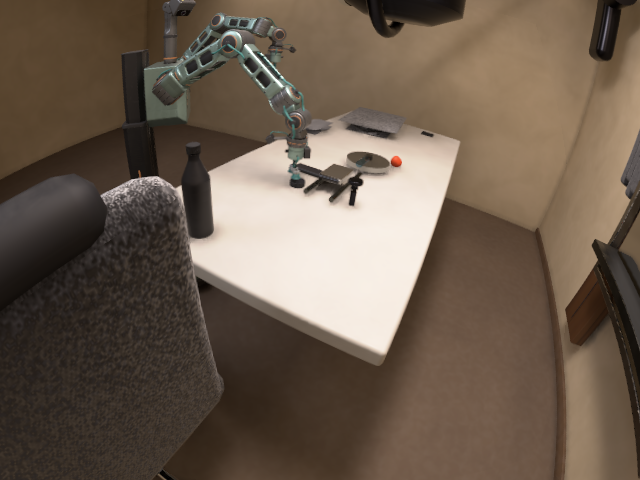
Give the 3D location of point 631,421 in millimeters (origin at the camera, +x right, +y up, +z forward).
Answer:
(1167, -680, 638)

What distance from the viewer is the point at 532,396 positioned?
1.27 m

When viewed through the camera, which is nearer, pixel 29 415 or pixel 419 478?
pixel 29 415

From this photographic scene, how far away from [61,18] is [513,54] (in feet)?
16.58

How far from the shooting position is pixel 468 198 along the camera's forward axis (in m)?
2.93

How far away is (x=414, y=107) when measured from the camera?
2.75 metres

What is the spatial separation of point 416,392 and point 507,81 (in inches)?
101.09

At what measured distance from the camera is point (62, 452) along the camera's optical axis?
0.887ft

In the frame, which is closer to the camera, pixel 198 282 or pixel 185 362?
pixel 185 362

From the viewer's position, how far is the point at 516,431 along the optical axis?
3.674 feet

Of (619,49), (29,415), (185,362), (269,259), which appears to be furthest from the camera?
(619,49)

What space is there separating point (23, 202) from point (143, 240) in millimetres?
158

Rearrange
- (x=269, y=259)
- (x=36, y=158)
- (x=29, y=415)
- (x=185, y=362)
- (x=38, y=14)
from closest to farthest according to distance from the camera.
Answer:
1. (x=29, y=415)
2. (x=185, y=362)
3. (x=269, y=259)
4. (x=38, y=14)
5. (x=36, y=158)

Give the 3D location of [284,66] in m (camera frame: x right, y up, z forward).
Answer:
(-0.386, 1.885, 3.106)

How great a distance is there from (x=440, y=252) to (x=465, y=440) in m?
1.41

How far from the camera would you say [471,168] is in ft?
9.10

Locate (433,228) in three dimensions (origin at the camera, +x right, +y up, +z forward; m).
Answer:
(0.351, 0.036, 0.945)

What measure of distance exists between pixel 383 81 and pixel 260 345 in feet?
8.39

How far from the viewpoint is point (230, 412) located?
1.15 metres

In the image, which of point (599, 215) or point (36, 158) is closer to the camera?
point (599, 215)

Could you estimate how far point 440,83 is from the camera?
2.52 m

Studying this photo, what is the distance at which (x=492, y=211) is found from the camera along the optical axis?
2865 millimetres

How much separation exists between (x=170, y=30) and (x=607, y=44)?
249.2cm
